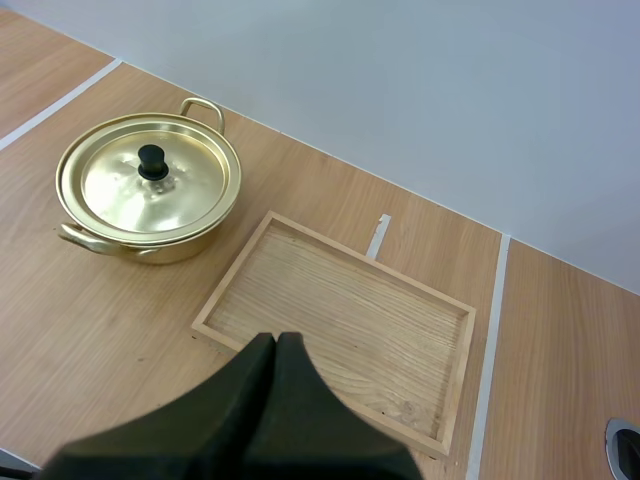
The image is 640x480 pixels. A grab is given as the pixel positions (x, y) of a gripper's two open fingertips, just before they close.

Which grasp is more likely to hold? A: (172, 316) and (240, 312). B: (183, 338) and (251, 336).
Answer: A

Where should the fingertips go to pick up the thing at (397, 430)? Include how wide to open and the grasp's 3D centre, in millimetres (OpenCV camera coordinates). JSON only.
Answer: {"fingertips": [[349, 276], [359, 246]], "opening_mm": 44, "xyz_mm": [37, 20, 445]}

